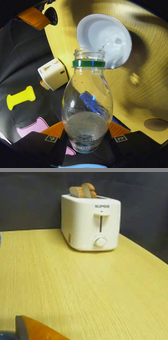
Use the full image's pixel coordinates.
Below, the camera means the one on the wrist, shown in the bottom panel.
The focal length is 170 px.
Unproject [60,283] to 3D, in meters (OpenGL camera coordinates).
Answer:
(-0.043, -0.056, -0.307)

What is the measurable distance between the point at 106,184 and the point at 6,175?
1.132ft

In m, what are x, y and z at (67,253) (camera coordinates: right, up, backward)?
(-0.042, 0.007, -0.424)

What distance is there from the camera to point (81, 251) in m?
0.448

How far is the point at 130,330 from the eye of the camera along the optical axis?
0.751 feet

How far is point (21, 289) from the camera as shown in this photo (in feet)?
0.883

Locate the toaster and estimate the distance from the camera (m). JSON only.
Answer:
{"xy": [91, 221], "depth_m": 0.407}

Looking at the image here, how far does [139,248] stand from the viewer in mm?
556

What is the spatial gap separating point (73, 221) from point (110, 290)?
20.9 centimetres

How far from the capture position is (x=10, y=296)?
0.812 ft

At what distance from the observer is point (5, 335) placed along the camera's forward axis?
97 millimetres

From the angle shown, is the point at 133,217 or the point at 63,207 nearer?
the point at 63,207

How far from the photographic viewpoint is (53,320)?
22.2 centimetres

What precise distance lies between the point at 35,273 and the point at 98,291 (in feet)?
0.434

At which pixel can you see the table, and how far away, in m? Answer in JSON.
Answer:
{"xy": [90, 300], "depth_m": 0.278}

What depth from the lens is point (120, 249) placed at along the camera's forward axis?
1.668 feet

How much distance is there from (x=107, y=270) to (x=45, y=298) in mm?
169

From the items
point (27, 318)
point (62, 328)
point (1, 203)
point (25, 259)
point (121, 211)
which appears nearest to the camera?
point (27, 318)

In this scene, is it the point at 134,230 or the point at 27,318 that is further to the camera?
the point at 134,230
